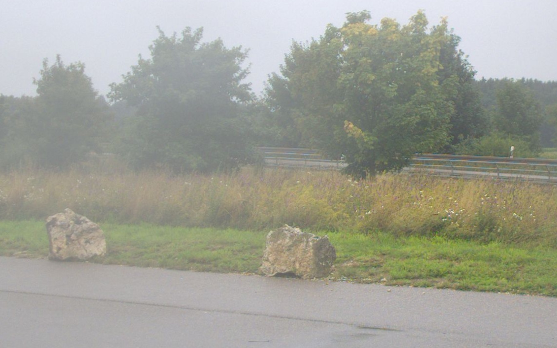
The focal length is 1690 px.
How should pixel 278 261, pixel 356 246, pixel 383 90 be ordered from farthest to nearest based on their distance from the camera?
pixel 383 90
pixel 356 246
pixel 278 261

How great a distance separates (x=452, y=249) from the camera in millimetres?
21351

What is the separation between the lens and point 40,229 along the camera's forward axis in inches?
1074

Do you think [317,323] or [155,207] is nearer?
[317,323]

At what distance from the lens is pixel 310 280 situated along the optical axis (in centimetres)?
2002

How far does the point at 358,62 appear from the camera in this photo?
58.4 metres

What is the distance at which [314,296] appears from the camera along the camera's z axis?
18037 mm

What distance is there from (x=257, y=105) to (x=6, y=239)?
5268 centimetres

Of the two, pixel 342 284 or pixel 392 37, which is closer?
pixel 342 284

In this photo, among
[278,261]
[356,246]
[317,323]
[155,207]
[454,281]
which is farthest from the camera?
[155,207]

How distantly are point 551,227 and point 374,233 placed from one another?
9.06 feet

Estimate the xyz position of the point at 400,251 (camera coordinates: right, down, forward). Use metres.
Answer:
(1.55, 0.98, 21.40)

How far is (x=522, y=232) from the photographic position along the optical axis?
21.7 m

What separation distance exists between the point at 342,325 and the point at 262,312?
1447 millimetres

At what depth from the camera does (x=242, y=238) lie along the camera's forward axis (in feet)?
77.6

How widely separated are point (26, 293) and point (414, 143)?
123 ft

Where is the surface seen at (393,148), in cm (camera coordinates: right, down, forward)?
(382, -84, 5604)

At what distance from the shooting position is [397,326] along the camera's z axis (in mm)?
15225

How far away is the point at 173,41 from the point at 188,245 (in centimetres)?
5495

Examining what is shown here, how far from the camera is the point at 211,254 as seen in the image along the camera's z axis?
22354 mm

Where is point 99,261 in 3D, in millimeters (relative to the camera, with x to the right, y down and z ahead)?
(-2463, 1193, 23134)

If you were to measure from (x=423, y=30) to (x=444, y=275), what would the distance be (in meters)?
38.4

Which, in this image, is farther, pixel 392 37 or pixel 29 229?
pixel 392 37
